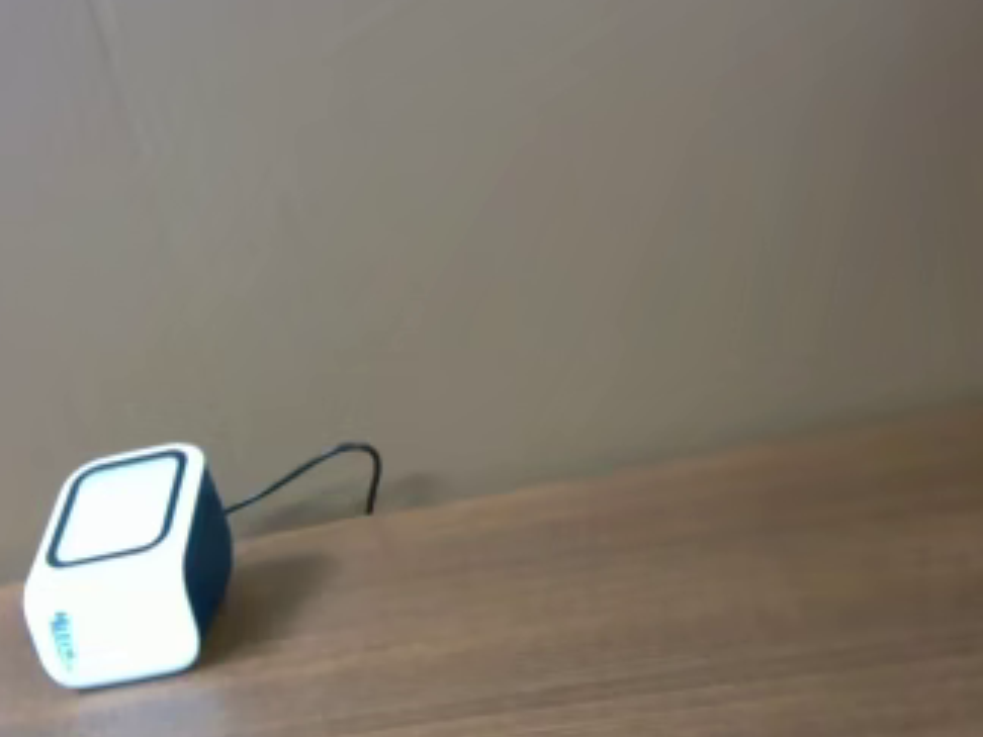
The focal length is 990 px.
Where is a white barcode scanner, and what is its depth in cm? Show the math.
Position in the image: (135, 556)
Endpoints: (25, 585), (228, 548)
Size in pixels = sqrt((228 - 25)^2 + (585 - 548)^2) = 206 px
Real size ≈ 10.8 cm
Distance = focal length * real size / size in pixels = 990 * 10.8 / 206 = 51.9 cm
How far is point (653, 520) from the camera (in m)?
0.560
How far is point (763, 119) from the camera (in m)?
0.556
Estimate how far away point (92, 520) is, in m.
0.539
